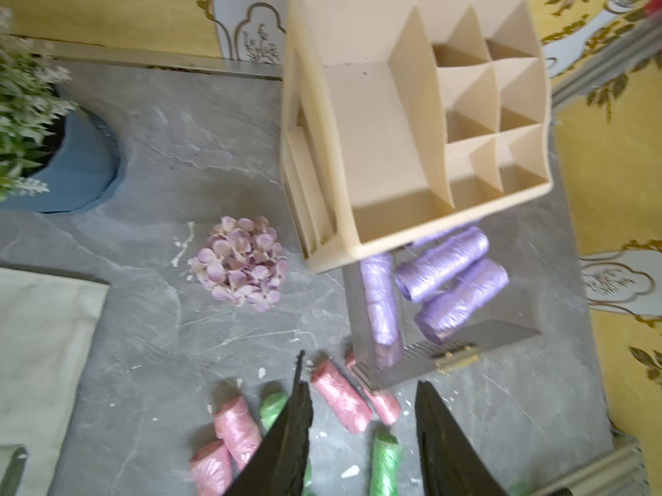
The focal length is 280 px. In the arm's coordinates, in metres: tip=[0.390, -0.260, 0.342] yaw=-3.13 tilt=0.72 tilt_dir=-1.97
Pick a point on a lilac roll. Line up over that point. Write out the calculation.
Lilac roll: at (376, 265)
Spot straight below the gripper: (286, 320)
Error right in the picture: about 0.061 m
Error up in the picture: about 0.057 m
Picture right, in the arm's axes = (cos(yaw), sin(yaw)) = (cos(-3.13), sin(-3.13)) = (-1.000, -0.012)
Picture up, in the arm's axes = (-sin(yaw), cos(yaw)) = (0.012, -1.000)
Move = error right * picture right + error up * picture up = 0.061 * (-1.000, -0.012) + 0.057 * (0.012, -1.000) = (-0.060, -0.058) m
New position = tip + move = (0.390, -0.260) + (-0.060, -0.058) = (0.330, -0.318) m
Length of the move = sqrt((-0.060)^2 + (-0.058)^2) = 0.083 m
Lined up before the move (within 0.02 m)? 0.083 >= 0.02, so no
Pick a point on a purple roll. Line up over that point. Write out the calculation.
Purple roll: at (447, 311)
Spot straight below the gripper: (286, 320)
Error right in the picture: about 0.136 m
Error up in the picture: about 0.018 m
Picture right, in the arm's axes = (cos(yaw), sin(yaw)) = (cos(-3.13), sin(-3.13)) = (-1.000, -0.012)
Picture up, in the arm's axes = (-sin(yaw), cos(yaw)) = (0.012, -1.000)
Move = error right * picture right + error up * picture up = 0.136 * (-1.000, -0.012) + 0.018 * (0.012, -1.000) = (-0.136, -0.020) m
New position = tip + move = (0.390, -0.260) + (-0.136, -0.020) = (0.254, -0.280) m
Length of the move = sqrt((-0.136)^2 + (-0.020)^2) = 0.137 m
Lined up before the move (within 0.02 m)? 0.137 >= 0.02, so no
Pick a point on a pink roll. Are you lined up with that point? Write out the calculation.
Pink roll: at (346, 401)
Spot straight below the gripper: (286, 320)
Error right in the picture: about 0.081 m
Error up in the picture: about -0.102 m
Picture right, in the arm's axes = (cos(yaw), sin(yaw)) = (cos(-3.13), sin(-3.13)) = (-1.000, -0.012)
Picture up, in the arm's axes = (-sin(yaw), cos(yaw)) = (0.012, -1.000)
Move = error right * picture right + error up * picture up = 0.081 * (-1.000, -0.012) + (-0.102) * (0.012, -1.000) = (-0.082, 0.101) m
New position = tip + move = (0.390, -0.260) + (-0.082, 0.101) = (0.308, -0.159) m
Length of the move = sqrt((-0.082)^2 + 0.101^2) = 0.130 m
Lined up (within 0.02 m)? 0.130 >= 0.02, so no
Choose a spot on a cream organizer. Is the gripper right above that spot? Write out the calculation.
Cream organizer: at (417, 106)
Spot straight below the gripper: (286, 320)
Error right in the picture: about 0.074 m
Error up in the picture: about 0.169 m
Picture right, in the arm's axes = (cos(yaw), sin(yaw)) = (cos(-3.13), sin(-3.13)) = (-1.000, -0.012)
Picture up, in the arm's axes = (-sin(yaw), cos(yaw)) = (0.012, -1.000)
Move = error right * picture right + error up * picture up = 0.074 * (-1.000, -0.012) + 0.169 * (0.012, -1.000) = (-0.072, -0.170) m
New position = tip + move = (0.390, -0.260) + (-0.072, -0.170) = (0.318, -0.430) m
Length of the move = sqrt((-0.072)^2 + (-0.170)^2) = 0.185 m
Lined up (within 0.02 m)? 0.185 >= 0.02, so no
